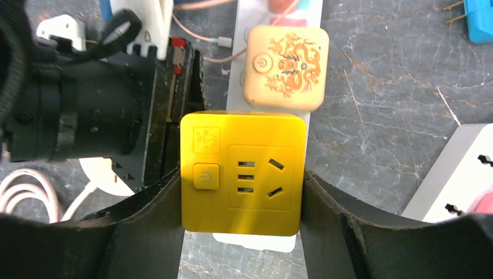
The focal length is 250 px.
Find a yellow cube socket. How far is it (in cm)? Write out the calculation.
Location: (243, 147)
Edge pixels: (181, 169), (302, 175)
Size in pixels = sqrt((302 - 181)^2 + (175 - 169)^2) = 121 px
Physical size ≈ 5.7 cm
Distance = focal length * physical size / size in pixels = 250 * 5.7 / 121 = 11.8 cm
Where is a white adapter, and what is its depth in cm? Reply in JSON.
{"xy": [457, 180], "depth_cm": 21.2}
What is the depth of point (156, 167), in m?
0.144
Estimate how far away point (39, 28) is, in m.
0.275
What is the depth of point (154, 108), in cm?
13.6
